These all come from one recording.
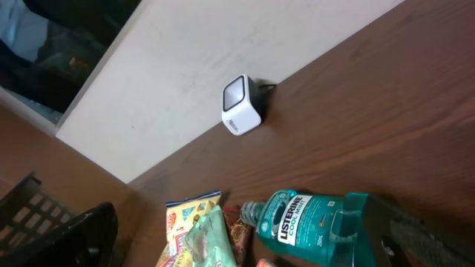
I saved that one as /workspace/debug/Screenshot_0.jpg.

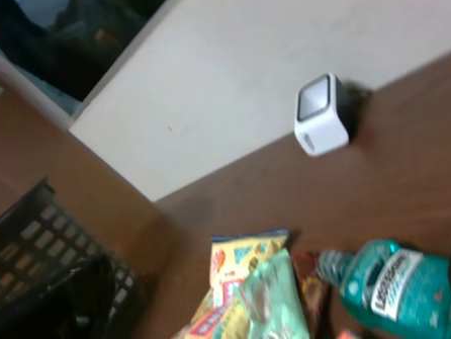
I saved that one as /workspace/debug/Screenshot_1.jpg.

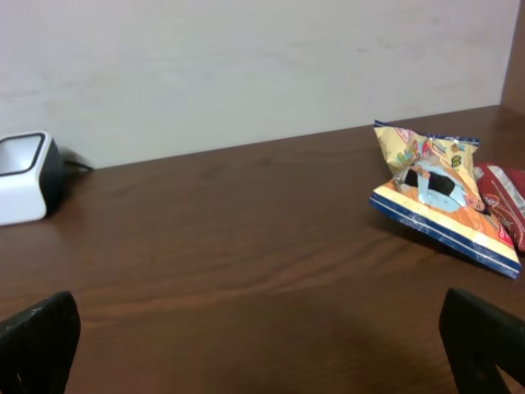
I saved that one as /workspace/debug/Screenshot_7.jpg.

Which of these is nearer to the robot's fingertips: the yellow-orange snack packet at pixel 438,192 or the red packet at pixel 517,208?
the yellow-orange snack packet

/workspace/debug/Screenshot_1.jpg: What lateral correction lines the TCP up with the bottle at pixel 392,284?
92 mm to the right

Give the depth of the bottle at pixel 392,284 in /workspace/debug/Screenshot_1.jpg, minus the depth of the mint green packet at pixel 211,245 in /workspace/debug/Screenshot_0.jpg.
-47 mm

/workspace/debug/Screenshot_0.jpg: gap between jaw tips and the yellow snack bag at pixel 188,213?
345 mm

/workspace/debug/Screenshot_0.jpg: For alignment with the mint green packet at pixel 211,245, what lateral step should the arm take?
30 mm to the left

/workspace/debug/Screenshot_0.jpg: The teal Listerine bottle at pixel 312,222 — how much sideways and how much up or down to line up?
73 mm to the right, 104 mm down

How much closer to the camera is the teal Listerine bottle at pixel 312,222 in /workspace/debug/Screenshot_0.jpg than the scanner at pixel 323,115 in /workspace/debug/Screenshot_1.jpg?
282 mm

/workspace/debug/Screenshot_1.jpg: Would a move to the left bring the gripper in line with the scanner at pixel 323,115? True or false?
false

